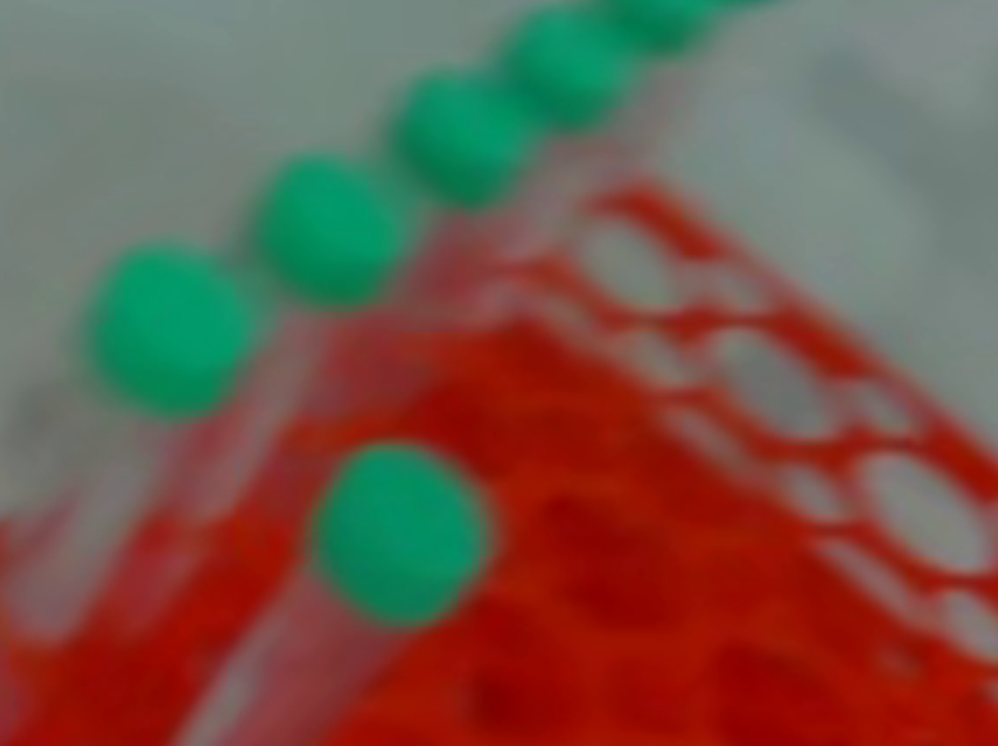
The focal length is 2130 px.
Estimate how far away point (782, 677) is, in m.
0.36
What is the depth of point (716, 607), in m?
0.37
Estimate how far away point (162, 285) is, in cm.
26.7
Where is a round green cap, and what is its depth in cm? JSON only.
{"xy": [400, 523], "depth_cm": 25.6}
